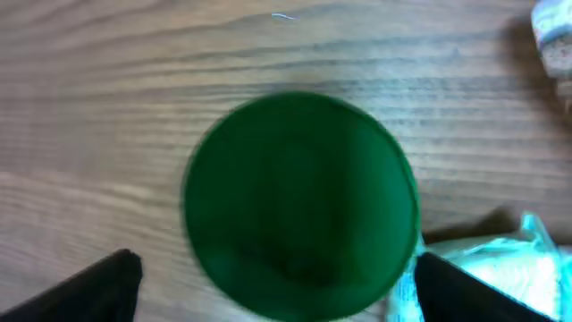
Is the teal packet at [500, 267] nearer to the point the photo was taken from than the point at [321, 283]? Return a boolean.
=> false
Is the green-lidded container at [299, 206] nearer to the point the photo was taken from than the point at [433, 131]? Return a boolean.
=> true
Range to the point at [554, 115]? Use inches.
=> About 5.7 in from the camera.
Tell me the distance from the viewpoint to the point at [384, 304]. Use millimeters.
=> I'd say 164 mm.
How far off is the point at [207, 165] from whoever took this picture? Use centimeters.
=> Somewhere near 8.0 cm.
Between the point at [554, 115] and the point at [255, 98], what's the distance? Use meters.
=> approx 0.153 m
